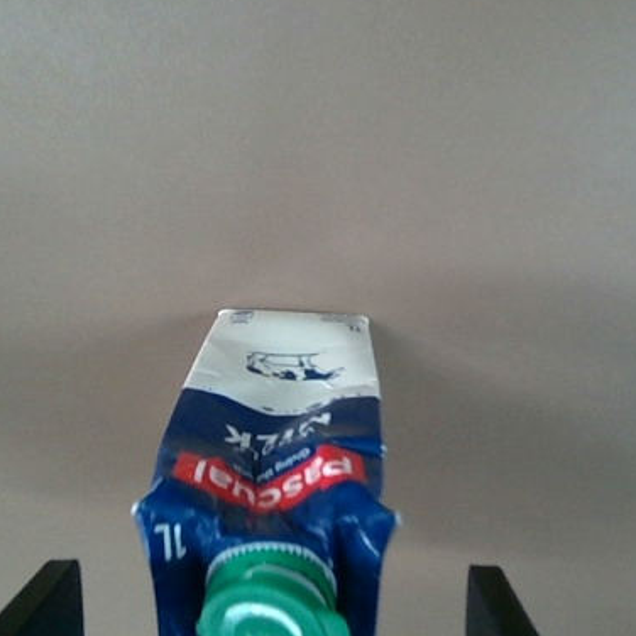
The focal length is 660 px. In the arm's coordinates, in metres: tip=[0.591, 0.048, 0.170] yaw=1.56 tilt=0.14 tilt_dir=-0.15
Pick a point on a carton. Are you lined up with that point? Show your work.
Carton: at (269, 440)
Going straight down, the gripper lands at: (280, 580)
Offset right in the picture ≈ -0.004 m
Offset up in the picture ≈ 0.022 m
Picture right, in the arm's axes = (cos(yaw), sin(yaw)) = (cos(1.56), sin(1.56)) = (0.011, 1.000)
Picture up, in the arm's axes = (-sin(yaw), cos(yaw)) = (-1.000, 0.011)
Move = offset right · picture right + offset up · picture up = -0.004 · (0.011, 1.000) + 0.022 · (-1.000, 0.011) = (-0.022, -0.004) m
New position = tip + move = (0.591, 0.048) + (-0.022, -0.004) = (0.569, 0.044) m
Distance to move = √((-0.022)² + (-0.004)²) = 0.022 m
Lined up (within 0.02 m)? 0.022 ≥ 0.02, so no
